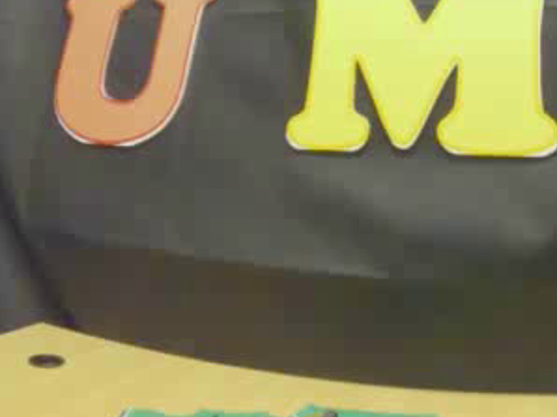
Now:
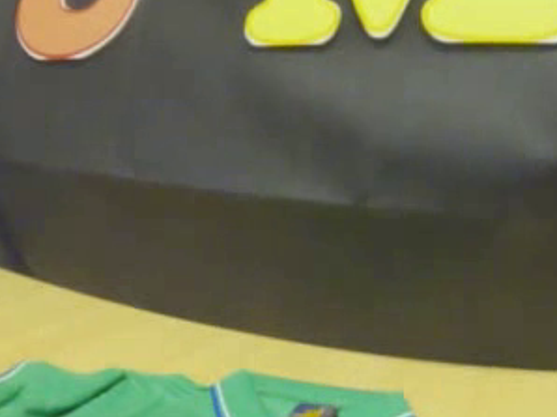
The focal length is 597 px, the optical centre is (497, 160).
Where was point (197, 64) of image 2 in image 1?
[241, 159]
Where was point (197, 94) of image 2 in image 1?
[244, 185]
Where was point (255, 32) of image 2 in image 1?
[296, 138]
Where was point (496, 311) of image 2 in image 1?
[497, 352]
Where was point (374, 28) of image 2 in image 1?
[398, 141]
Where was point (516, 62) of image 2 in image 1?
[511, 169]
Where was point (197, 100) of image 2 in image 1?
[249, 191]
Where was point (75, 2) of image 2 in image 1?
[117, 93]
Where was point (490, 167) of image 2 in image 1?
[493, 249]
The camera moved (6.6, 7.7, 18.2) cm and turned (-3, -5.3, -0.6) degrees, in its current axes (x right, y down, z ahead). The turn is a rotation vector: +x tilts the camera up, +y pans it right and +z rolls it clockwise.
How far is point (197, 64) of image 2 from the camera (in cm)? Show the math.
Match in image 1: (241, 159)
Lens distortion: too large to triangulate
Depth by eye ≈ 58.6 cm
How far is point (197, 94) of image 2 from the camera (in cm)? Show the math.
Match in image 1: (244, 185)
Lens distortion: too large to triangulate
Depth by eye ≈ 58.2 cm
